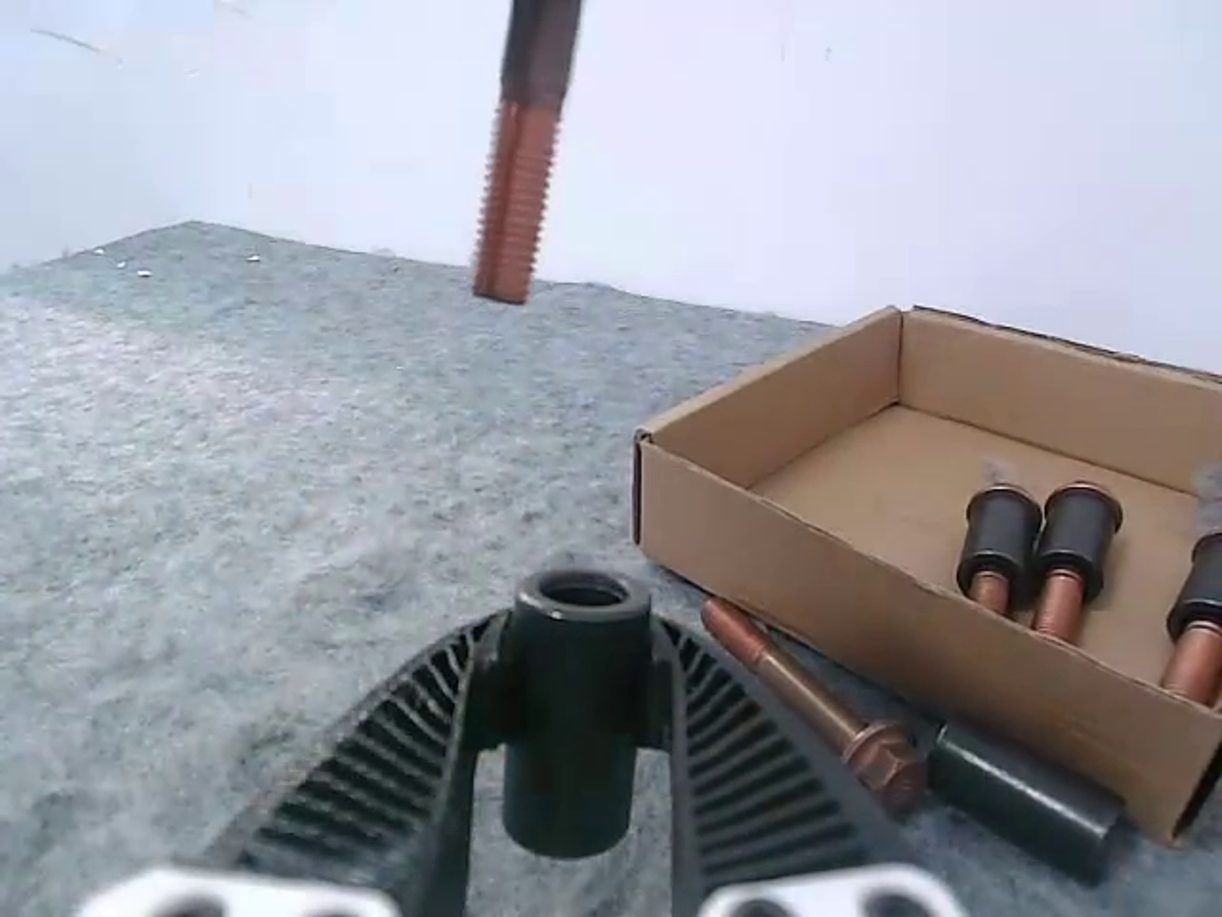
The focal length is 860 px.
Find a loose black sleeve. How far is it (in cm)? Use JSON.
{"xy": [1022, 805], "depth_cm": 17.5}
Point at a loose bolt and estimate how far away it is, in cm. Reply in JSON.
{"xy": [812, 698], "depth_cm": 20.0}
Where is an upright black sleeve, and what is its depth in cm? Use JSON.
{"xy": [571, 717], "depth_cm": 11.3}
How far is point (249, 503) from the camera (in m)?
0.299
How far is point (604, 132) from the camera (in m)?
0.450
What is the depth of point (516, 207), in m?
0.115
